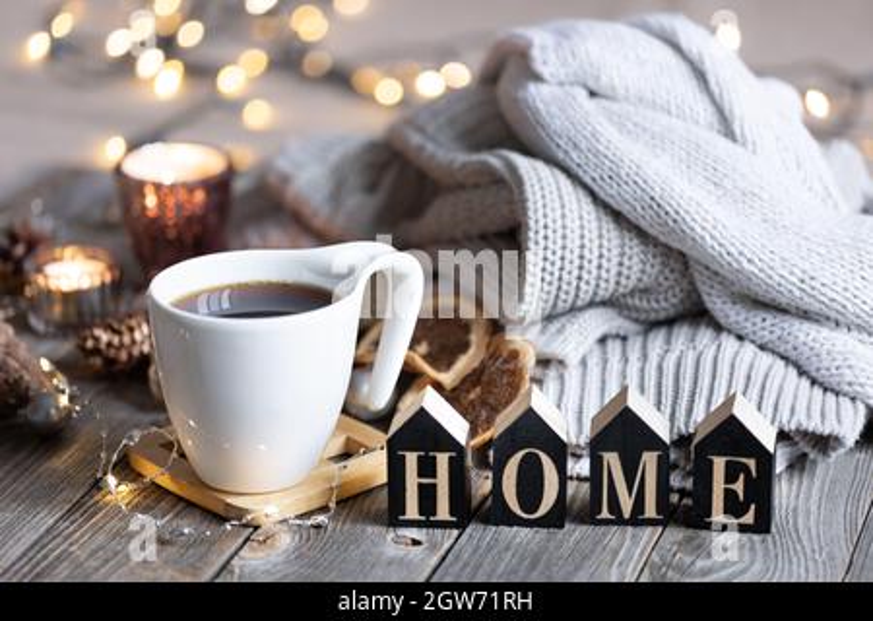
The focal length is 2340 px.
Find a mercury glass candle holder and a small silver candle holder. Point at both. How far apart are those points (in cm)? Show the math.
Mercury glass candle holder: at (175, 200), depth ≈ 127.9 cm
Small silver candle holder: at (70, 288), depth ≈ 124.7 cm
Gap across the image ≈ 7.1 cm
Depth gap = 127.9 − 124.7 = 3.2 cm
Total distance = √(gap across the image² + depth gap²) = √(7.1² + 3.2²) = 7.8 cm
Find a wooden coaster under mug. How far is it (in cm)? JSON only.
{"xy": [278, 503], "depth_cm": 104.8}
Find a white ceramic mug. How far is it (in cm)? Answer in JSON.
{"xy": [274, 359], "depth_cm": 101.0}
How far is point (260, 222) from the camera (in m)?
1.362
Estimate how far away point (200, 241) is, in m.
1.302
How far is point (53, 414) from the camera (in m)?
1.116
